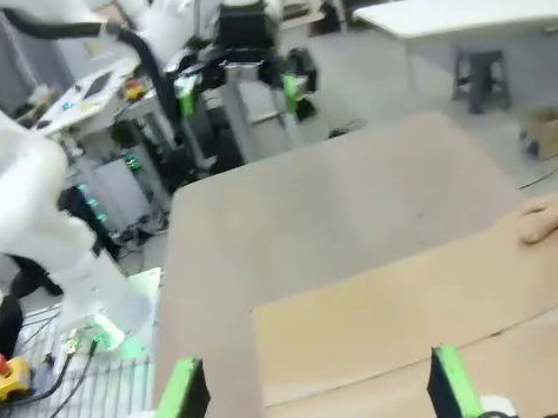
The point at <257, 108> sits 10.1 feet from the camera.
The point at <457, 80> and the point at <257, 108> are 4.7 feet apart.
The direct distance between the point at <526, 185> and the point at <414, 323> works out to 5.7 feet.
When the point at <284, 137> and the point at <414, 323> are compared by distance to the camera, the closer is the point at <414, 323>.
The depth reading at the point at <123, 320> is 2.5 feet.
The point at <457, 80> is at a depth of 8.1 feet.
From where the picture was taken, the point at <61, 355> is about 2.5 feet away.
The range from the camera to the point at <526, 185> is 5.7 feet.
